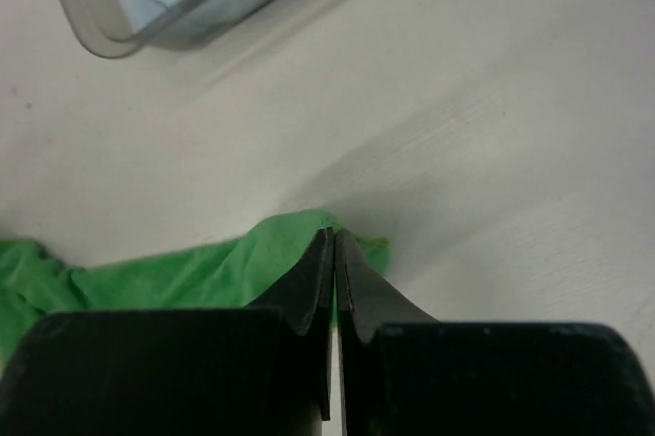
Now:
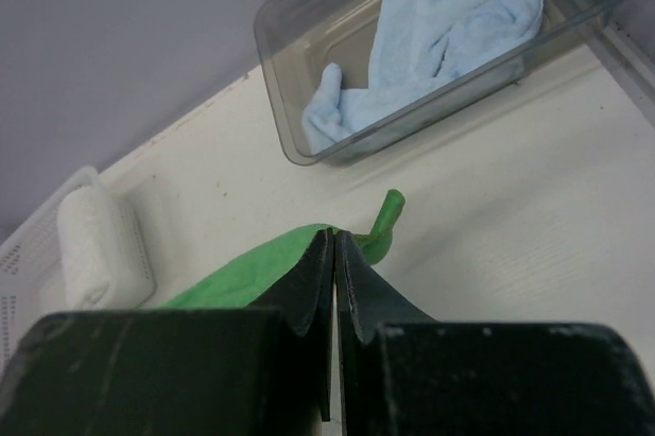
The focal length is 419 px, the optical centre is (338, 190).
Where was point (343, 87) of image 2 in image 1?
out of view
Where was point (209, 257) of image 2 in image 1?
[29, 202]
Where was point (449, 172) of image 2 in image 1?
[355, 45]
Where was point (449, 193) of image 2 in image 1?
[358, 79]
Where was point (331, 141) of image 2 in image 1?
[162, 8]
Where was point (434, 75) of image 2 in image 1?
out of view
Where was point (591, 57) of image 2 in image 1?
out of view
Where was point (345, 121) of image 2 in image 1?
out of view
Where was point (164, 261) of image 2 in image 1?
out of view
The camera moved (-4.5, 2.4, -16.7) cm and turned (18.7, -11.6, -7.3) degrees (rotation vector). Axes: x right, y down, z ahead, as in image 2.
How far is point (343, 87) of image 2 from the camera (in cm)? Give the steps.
Match in image 1: out of view, so can't triangulate
Estimated depth ≈ 61.9 cm
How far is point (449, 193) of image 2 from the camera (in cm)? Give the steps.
Match in image 1: (358, 79)
Lens distortion: small
Corrected for the turn = (358, 79) rotated by (-18.7, 11.6, 7.3) degrees = (449, 226)
Shift in y = 226 − 193 = 33 px
Pixels from centre = 226 − 190 = 36 px
Depth = (focal length × move down − pixels from centre × move ahead) / shift = (419 × 2.4 − 36 × (-16.7)) / 33 = (1005.6 − (-601.2)) / 33 = 1606.8 / 33 = 48.7 cm
